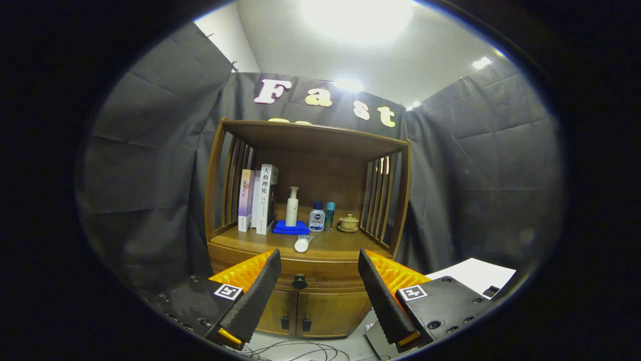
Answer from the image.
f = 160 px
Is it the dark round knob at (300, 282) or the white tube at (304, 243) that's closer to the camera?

dark round knob

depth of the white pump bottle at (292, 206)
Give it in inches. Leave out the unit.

23.9

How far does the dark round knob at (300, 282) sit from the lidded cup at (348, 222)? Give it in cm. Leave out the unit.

38.4

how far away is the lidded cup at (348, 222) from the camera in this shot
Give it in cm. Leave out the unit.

65.6

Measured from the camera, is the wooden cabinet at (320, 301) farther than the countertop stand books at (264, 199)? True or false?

false

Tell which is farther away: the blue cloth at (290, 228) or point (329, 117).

point (329, 117)

